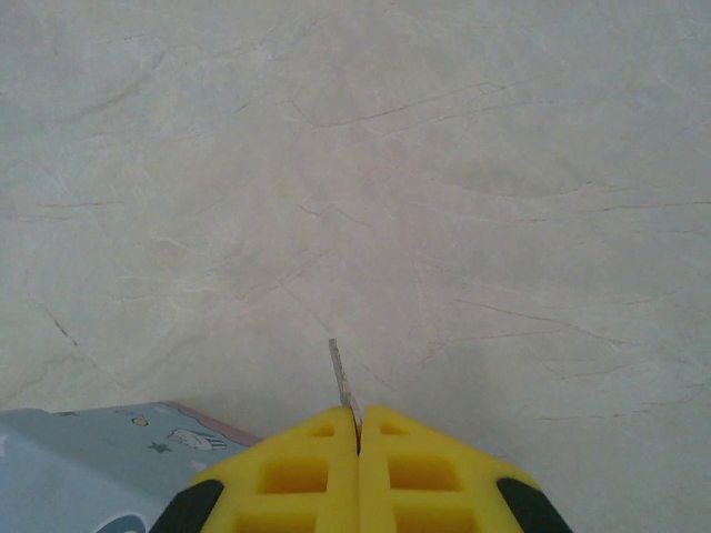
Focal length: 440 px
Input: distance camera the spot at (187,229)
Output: Somewhere near 18.9 cm.
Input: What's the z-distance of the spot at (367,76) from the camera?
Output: 18.9 cm from the camera.
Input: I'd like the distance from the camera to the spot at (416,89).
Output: It's 18.3 cm away.
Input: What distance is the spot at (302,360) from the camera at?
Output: I'd say 16.6 cm.
